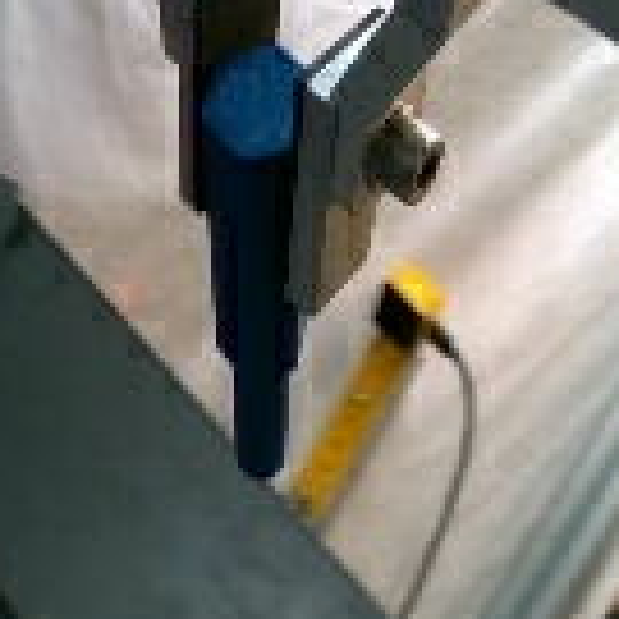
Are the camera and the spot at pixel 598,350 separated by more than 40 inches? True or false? false
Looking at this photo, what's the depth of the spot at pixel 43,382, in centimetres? 59.1 centimetres
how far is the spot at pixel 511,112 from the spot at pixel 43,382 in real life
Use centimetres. 45.4 centimetres
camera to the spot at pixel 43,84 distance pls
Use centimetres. 78.7 centimetres
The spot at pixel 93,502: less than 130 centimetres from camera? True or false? true
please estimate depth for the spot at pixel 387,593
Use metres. 0.618 metres
